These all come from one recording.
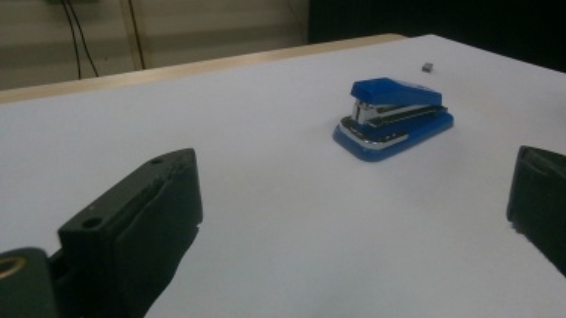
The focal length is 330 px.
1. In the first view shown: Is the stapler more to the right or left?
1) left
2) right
2) right
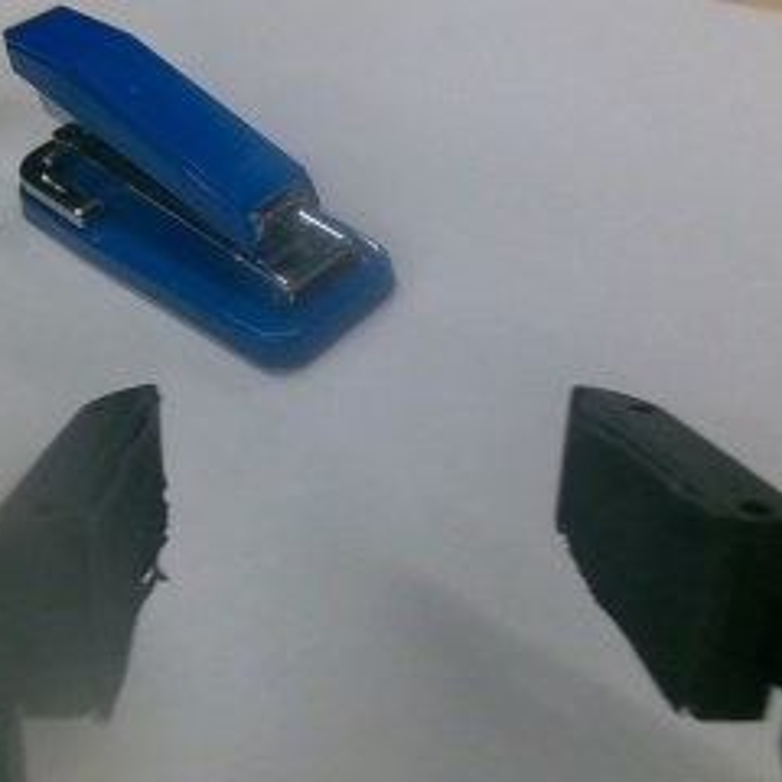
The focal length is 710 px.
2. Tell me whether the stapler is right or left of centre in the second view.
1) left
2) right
1) left
